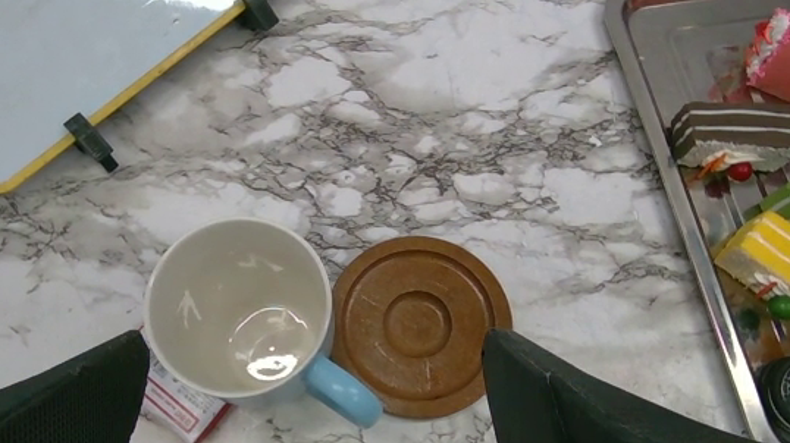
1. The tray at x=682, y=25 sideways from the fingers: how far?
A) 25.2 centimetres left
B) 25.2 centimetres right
B
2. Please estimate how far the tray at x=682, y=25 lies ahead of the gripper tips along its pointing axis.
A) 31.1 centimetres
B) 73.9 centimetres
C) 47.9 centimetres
A
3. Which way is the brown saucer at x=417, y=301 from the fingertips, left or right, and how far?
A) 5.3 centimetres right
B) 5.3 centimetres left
A
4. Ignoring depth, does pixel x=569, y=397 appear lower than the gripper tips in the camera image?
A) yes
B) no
A
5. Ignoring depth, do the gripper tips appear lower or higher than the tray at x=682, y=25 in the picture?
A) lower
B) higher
A
